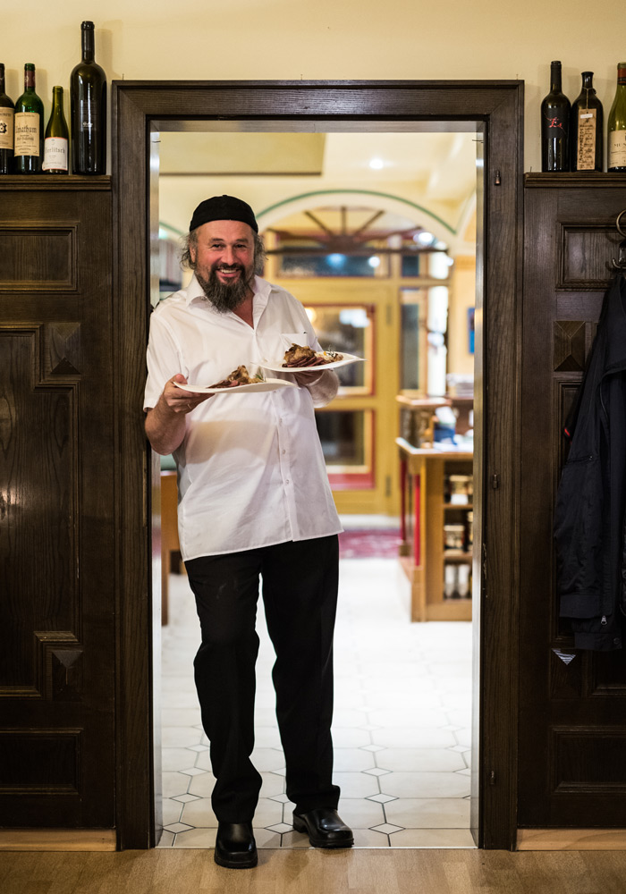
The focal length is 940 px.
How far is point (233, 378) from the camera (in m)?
2.430
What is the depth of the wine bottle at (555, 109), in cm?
267.0
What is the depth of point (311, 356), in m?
2.539
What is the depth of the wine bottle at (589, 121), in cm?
267.4
